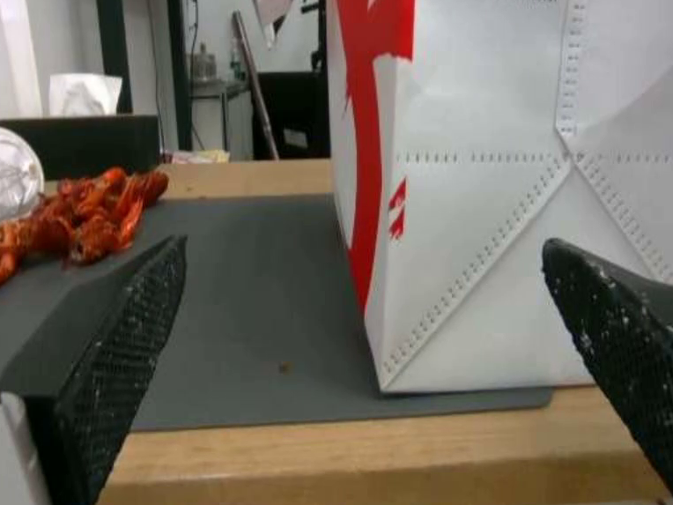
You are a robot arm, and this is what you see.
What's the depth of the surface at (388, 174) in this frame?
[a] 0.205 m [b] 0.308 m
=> a
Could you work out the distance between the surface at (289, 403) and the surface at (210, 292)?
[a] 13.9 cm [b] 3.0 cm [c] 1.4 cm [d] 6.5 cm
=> a
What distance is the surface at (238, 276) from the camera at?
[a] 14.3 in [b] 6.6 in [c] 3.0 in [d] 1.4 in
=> a
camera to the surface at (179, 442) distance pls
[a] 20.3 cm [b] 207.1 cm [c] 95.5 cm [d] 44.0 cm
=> a
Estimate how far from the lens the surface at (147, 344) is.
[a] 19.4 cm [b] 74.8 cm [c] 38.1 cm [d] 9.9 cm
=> d
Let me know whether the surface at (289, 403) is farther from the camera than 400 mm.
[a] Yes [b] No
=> b
